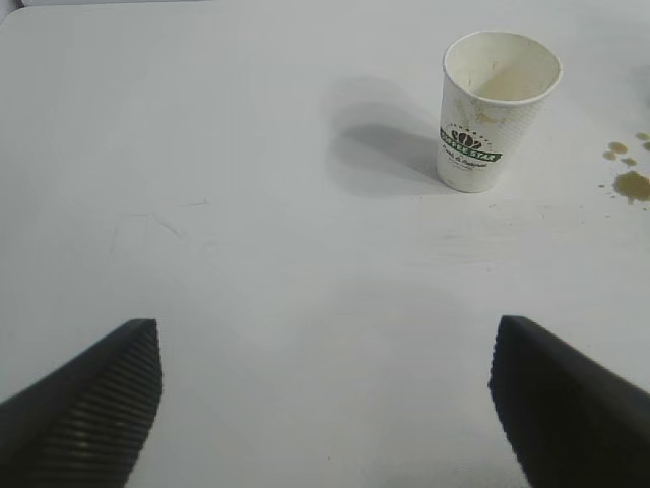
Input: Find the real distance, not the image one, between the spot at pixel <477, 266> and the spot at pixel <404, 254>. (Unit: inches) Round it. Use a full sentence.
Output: The estimated distance from the spot at pixel <404, 254> to the spot at pixel <477, 266> is 2 inches.
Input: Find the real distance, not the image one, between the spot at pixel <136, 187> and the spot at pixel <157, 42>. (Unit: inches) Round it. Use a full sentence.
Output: The estimated distance from the spot at pixel <157, 42> to the spot at pixel <136, 187> is 9 inches.
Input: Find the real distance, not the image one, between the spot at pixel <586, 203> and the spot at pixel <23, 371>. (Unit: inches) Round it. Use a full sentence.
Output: The estimated distance from the spot at pixel <23, 371> to the spot at pixel <586, 203> is 18 inches.
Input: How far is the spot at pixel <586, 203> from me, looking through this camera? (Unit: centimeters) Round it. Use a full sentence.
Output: The spot at pixel <586, 203> is at a depth of 45 centimeters.
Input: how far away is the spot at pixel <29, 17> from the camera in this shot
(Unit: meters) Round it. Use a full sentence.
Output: The camera sees the spot at pixel <29, 17> at a depth of 0.63 meters.
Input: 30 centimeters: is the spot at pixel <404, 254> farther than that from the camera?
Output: Yes.
